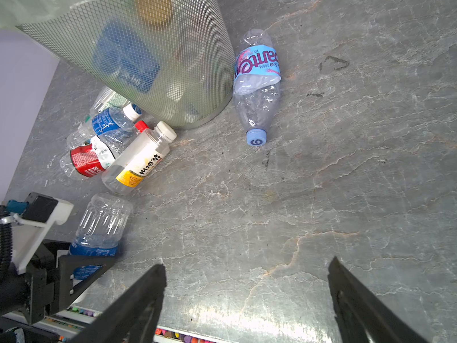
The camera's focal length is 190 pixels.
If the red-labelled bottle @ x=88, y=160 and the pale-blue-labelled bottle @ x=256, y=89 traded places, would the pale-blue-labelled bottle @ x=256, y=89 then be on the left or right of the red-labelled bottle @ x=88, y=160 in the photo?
Left
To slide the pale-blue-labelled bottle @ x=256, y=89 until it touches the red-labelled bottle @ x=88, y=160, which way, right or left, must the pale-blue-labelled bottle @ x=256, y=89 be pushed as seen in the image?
Left
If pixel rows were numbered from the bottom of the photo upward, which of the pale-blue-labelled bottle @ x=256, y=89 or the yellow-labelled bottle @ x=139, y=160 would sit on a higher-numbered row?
The pale-blue-labelled bottle
